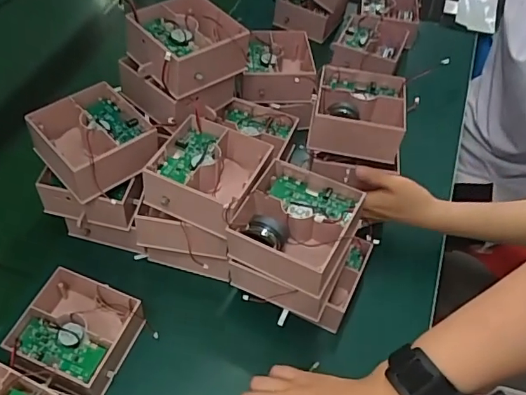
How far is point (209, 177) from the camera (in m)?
0.494
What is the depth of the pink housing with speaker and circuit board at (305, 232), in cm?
49.1
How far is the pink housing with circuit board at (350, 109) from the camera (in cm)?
59.0
